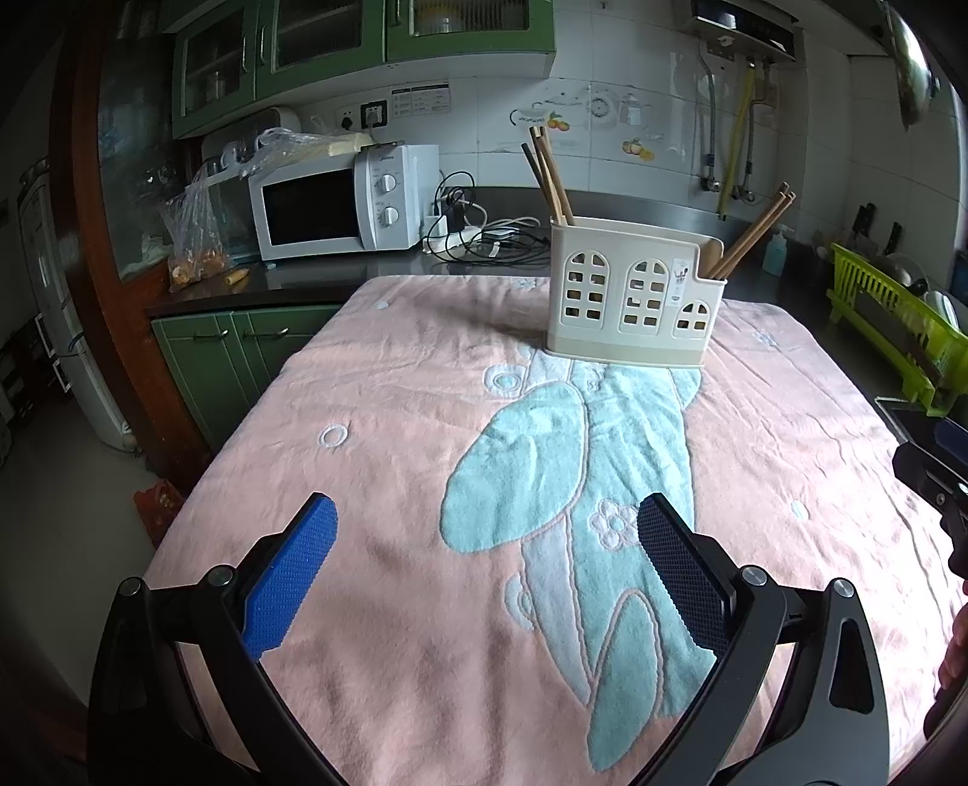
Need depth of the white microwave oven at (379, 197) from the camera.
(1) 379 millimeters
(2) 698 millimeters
2
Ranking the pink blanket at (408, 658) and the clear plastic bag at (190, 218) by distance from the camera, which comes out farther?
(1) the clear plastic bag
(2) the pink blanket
1
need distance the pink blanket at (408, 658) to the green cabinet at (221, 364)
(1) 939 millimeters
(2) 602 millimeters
1
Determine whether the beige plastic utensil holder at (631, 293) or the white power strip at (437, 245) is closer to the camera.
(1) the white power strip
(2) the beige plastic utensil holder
2
